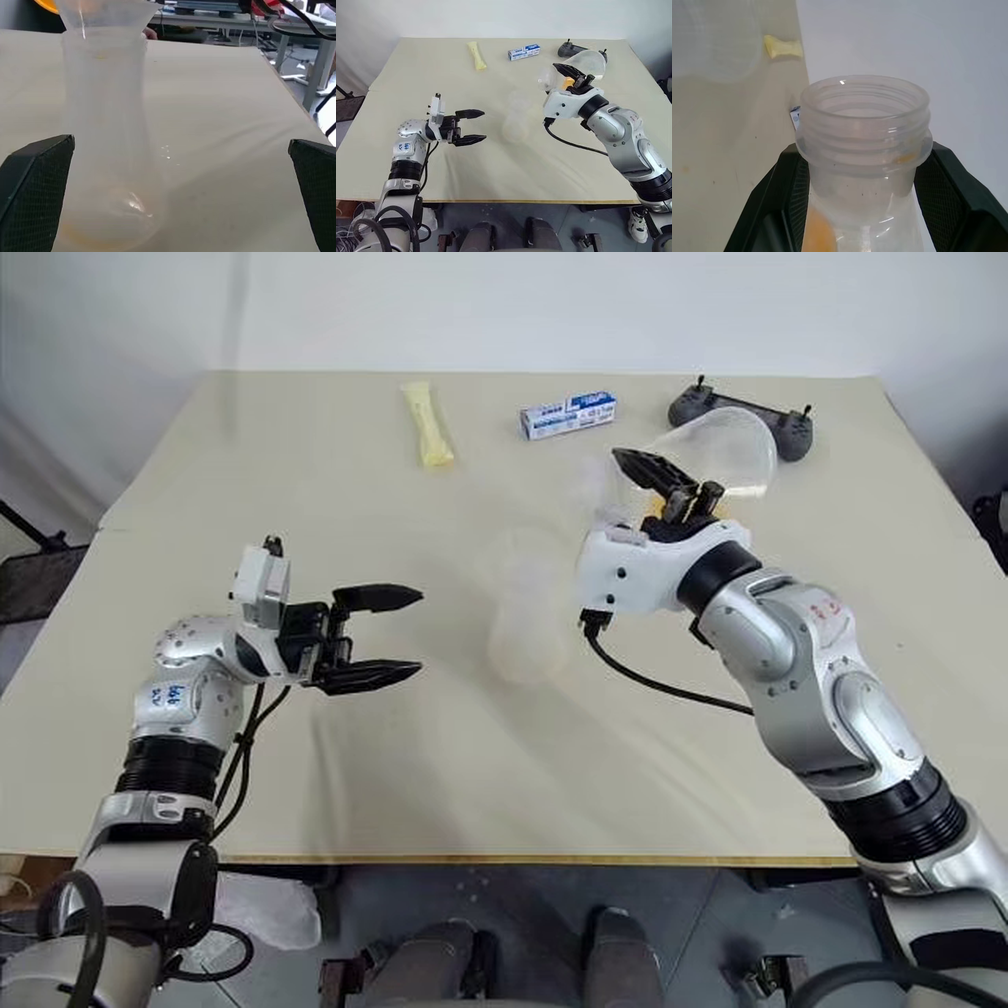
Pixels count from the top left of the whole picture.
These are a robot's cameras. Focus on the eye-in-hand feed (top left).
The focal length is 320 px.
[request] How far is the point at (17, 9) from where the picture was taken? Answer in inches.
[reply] around 37.4 in
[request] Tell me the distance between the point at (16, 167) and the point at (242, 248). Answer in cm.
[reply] around 17.7 cm
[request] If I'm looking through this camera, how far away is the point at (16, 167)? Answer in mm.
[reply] around 71 mm
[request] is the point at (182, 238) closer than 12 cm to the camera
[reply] no
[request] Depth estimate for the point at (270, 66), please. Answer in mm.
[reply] around 655 mm
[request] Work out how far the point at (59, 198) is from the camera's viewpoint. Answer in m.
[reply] around 0.087 m
